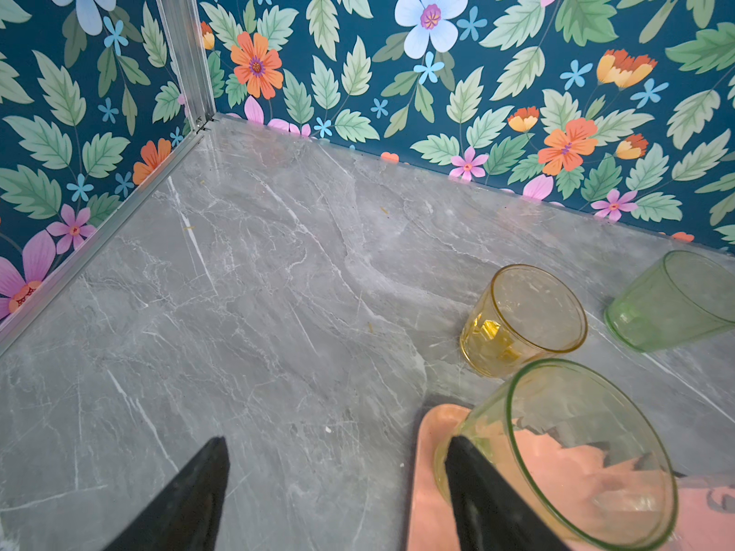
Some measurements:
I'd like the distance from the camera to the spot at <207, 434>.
25.3 cm
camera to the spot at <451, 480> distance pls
9.2 cm
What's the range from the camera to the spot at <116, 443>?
23.5 cm
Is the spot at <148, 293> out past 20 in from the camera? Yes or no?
no
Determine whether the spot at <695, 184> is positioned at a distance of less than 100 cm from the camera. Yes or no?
yes
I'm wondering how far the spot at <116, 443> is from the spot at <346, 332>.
21.9 cm
